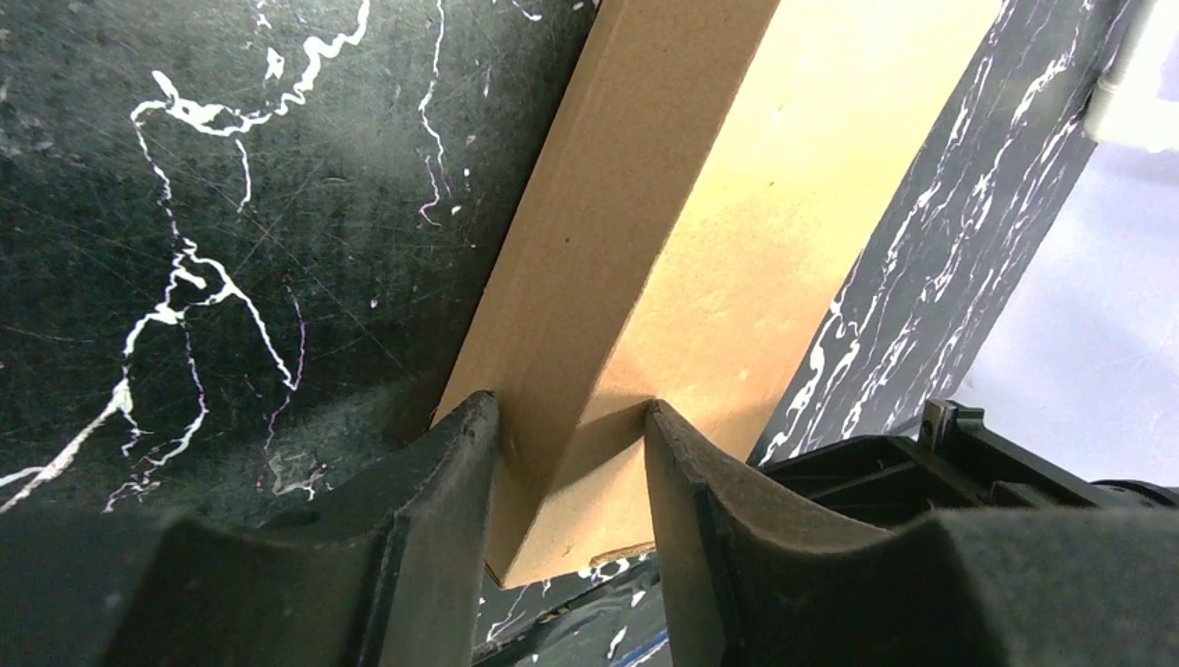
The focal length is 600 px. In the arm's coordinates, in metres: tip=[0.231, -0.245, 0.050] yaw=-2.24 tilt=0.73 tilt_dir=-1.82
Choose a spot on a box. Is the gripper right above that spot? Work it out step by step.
Box: pixel (725, 209)
Where the gripper would land: (569, 410)
Offset right in the picture ≈ 0.029 m
Offset up in the picture ≈ 0.051 m
Picture right, in the arm's axes = (cos(yaw), sin(yaw)) = (cos(-2.24), sin(-2.24)) = (-0.620, -0.784)
Picture up, in the arm's axes = (-sin(yaw), cos(yaw)) = (0.784, -0.620)
Move = offset right × picture right + offset up × picture up = 0.029 × (-0.620, -0.784) + 0.051 × (0.784, -0.620) = (0.022, -0.054) m
New position = tip + move = (0.231, -0.245) + (0.022, -0.054) = (0.253, -0.299) m
Length of the move = √(0.022² + (-0.054)²) = 0.058 m
Lined up (within 0.02 m)? 0.058 ≥ 0.02, so no
